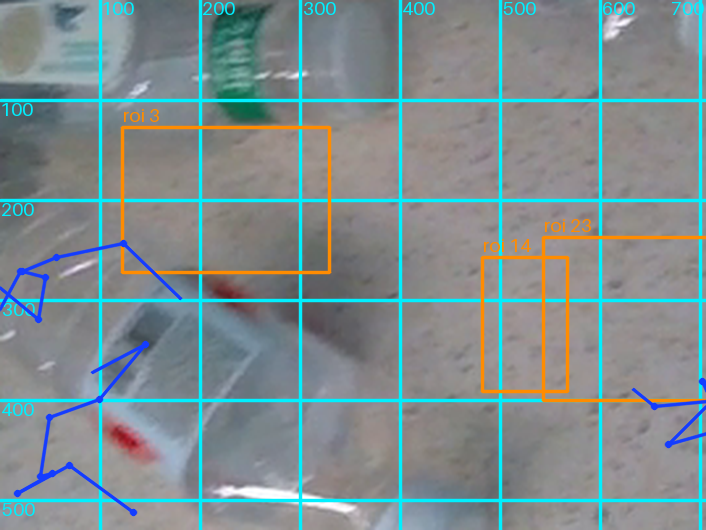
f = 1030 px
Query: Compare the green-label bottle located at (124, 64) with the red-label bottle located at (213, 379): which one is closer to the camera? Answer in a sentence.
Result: Comparing the green-label bottle located at (124, 64) and the red-label bottle located at (213, 379), the smaller distance from the camera belongs to the red-label bottle.
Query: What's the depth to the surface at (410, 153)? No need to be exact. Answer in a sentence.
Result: The camera is separated from the surface at (410, 153) by 14 inches.
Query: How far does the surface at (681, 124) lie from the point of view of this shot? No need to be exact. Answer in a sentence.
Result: Relative to the camera, the surface at (681, 124) sits at a depth of 12 inches.
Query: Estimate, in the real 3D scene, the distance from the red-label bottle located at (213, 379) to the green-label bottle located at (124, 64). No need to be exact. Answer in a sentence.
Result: distance from the red-label bottle located at (213, 379) to the green-label bottle located at (124, 64) is roughly 5 inches
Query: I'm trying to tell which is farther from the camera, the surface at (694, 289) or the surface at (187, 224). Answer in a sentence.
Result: Comparing the surface at (694, 289) with the surface at (187, 224), the object at greater depth is the surface at (187, 224).
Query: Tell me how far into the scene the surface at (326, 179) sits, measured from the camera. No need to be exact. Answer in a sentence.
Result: In camera coordinates, the surface at (326, 179) has a depth of 14 inches.
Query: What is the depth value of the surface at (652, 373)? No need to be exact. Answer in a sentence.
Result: The camera sees the surface at (652, 373) at a depth of 11 inches.
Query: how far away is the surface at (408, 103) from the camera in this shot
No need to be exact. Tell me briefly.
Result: The scene depth at the surface at (408, 103) is 14 inches.
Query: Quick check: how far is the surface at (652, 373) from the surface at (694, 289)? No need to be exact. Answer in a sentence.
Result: As the crow flies, the surface at (652, 373) to the surface at (694, 289) is 1 inch.
